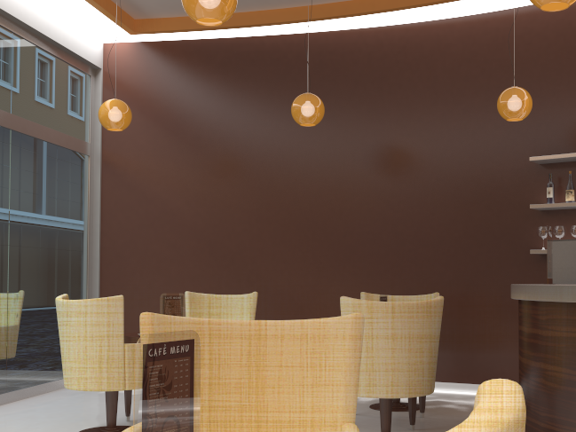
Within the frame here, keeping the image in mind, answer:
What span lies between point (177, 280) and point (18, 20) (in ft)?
10.0

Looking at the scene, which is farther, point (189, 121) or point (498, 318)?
point (189, 121)

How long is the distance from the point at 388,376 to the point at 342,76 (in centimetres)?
422

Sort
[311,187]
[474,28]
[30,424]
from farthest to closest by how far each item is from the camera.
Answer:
[311,187] → [474,28] → [30,424]

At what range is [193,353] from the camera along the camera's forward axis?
1.69m

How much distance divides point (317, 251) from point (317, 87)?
5.79 ft

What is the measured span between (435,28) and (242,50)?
2132 millimetres

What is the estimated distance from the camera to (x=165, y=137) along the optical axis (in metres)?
8.94

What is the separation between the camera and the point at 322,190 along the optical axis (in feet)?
27.6

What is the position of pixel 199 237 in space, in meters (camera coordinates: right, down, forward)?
(-0.97, 0.24, 8.76)

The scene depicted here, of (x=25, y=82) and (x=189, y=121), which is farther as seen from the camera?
(x=189, y=121)

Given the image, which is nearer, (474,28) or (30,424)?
(30,424)

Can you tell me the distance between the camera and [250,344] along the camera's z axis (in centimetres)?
269

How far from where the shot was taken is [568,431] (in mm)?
4396

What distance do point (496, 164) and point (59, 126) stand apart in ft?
14.6

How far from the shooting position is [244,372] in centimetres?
267

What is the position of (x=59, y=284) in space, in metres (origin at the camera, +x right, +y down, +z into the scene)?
(-2.34, 0.71, 8.27)

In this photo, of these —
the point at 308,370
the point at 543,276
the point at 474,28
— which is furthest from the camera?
the point at 474,28

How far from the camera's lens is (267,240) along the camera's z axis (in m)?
8.56

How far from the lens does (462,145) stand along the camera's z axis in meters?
7.85

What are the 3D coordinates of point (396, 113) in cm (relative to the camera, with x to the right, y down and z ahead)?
(113, -106, 820)

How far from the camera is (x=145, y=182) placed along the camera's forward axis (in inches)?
352

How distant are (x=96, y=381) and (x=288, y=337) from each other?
128 inches
